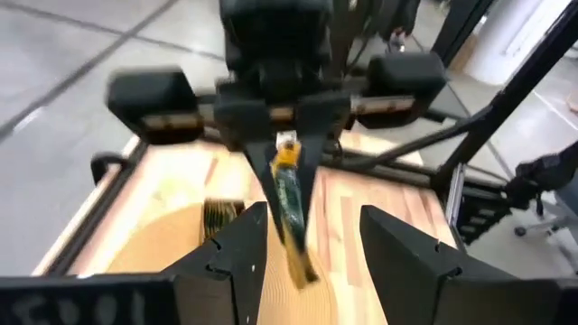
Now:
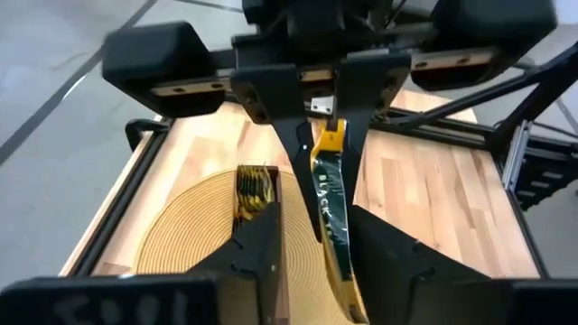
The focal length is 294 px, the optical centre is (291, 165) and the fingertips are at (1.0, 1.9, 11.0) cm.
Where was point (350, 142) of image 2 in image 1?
[306, 163]
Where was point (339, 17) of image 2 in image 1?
[297, 70]
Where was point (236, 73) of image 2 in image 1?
[219, 107]
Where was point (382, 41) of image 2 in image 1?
[330, 88]
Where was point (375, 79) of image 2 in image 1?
[325, 115]
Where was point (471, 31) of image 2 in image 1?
[390, 83]
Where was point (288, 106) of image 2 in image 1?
[259, 132]
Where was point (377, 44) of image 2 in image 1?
[326, 90]
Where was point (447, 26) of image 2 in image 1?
[375, 79]
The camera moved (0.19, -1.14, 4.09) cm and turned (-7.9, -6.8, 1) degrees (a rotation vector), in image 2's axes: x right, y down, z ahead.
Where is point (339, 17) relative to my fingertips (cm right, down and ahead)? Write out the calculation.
In image 1: (297, 70)
Lens distortion: small, but there's too little parallax to triangulate reliably
Estimated depth ≈ 12.3 cm
Right of the camera = (x - centre x) · depth / focal length = (339 - 291) · 12.3 / 294 = 2.0 cm
Down from the camera = (y - centre y) · depth / focal length = (17 - 165) · 12.3 / 294 = -6.2 cm
Offset = (right, down, depth) - fingertips = (2.0, -6.2, 12.3) - (1.0, 1.9, 11.0) = (1.0, -8.1, 1.3) cm
If I closed now, would that point be between the fingertips? no
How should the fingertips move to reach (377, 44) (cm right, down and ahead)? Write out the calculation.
In image 1: (326, 90)
Lens distortion: small, but there's too little parallax to triangulate reliably
Estimated depth ≈ 13.2 cm
Right of the camera = (x - centre x) · depth / focal length = (377 - 291) · 13.2 / 294 = 3.9 cm
Down from the camera = (y - centre y) · depth / focal length = (44 - 165) · 13.2 / 294 = -5.4 cm
Offset = (right, down, depth) - fingertips = (3.9, -5.4, 13.2) - (1.0, 1.9, 11.0) = (2.9, -7.3, 2.2) cm
If I closed now, would that point be between the fingertips? no
